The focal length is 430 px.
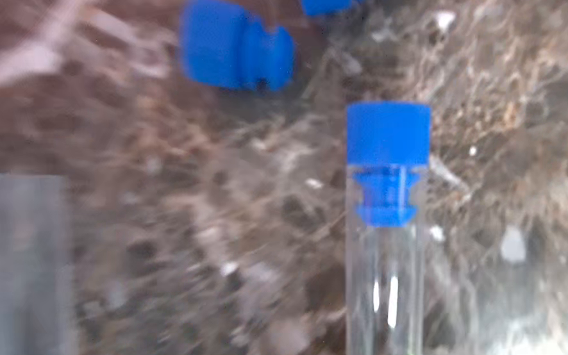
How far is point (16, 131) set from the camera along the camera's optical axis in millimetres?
118

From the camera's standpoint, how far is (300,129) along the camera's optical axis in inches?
4.05

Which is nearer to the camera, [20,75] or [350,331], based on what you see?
[350,331]

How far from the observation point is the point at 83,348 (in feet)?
0.373

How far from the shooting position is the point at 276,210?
4.09 inches

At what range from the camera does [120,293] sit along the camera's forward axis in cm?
11.2

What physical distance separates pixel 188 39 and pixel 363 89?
0.122 ft

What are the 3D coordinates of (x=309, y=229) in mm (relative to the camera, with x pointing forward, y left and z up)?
(102, -7, -12)

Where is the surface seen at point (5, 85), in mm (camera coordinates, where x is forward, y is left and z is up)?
(118, 62, 19)

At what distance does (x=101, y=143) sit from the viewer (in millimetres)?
113

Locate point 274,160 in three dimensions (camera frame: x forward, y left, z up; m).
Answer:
(0.104, 0.001, 0.003)

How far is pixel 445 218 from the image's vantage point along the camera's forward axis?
95 millimetres

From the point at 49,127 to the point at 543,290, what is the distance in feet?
0.397

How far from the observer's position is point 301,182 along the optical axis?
10.3cm

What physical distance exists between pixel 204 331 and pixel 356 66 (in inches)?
2.71

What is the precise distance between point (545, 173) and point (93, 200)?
0.106 metres

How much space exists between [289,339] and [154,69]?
0.218ft

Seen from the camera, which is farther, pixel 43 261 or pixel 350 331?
pixel 43 261

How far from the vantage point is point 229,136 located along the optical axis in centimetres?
10.7
